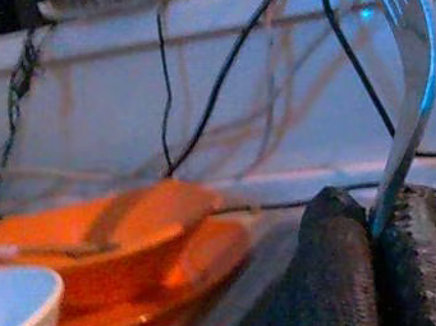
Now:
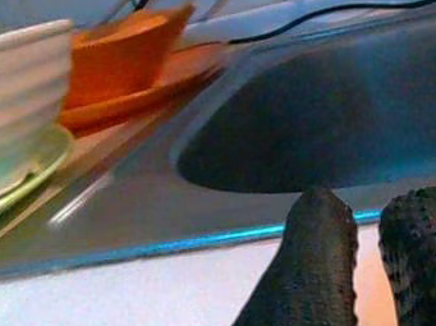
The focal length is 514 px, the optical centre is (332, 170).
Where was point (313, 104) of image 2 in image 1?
hidden
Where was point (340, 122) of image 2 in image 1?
hidden
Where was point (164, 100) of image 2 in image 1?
[170, 313]
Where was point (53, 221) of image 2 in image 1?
out of view
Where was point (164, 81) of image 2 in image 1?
[177, 280]
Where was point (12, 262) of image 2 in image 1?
out of view
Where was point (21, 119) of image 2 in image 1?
out of view
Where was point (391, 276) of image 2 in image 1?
on the gripper
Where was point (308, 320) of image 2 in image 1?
on the gripper
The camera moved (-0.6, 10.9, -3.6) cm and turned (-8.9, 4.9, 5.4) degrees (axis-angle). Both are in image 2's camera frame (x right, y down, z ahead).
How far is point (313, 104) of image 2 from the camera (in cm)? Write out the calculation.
In image 1: hidden, so can't triangulate
Depth ~ 49.4 cm
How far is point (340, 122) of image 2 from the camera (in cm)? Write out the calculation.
In image 1: hidden, so can't triangulate
Depth ~ 50.9 cm
